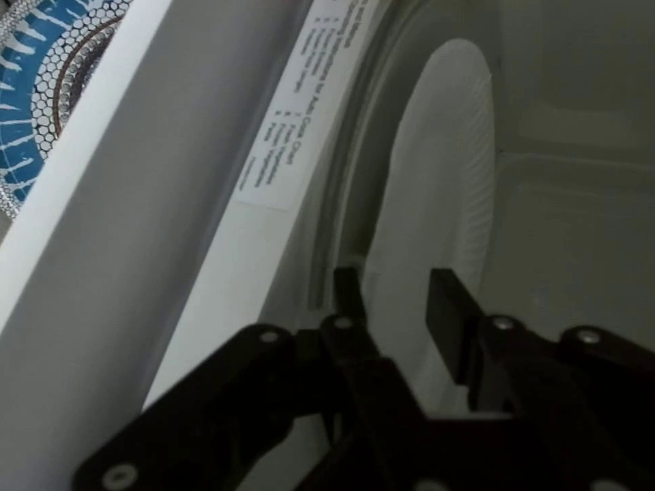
Q: Give me the range from the camera to the point at (x=532, y=60).
A: 366 mm
Q: Which has the lower depth value, the point at (x=211, y=85) or the point at (x=532, y=90)?
A: the point at (x=211, y=85)
Q: Which would the camera see as farther away: the point at (x=621, y=219) or the point at (x=132, y=45)?
A: the point at (x=621, y=219)
Q: Is the point at (x=209, y=223) or is the point at (x=621, y=266) the farther one from the camera?
A: the point at (x=621, y=266)
Q: Could you tell me how far apart the point at (x=621, y=266) and the point at (x=532, y=90) really are?
A: 164 mm
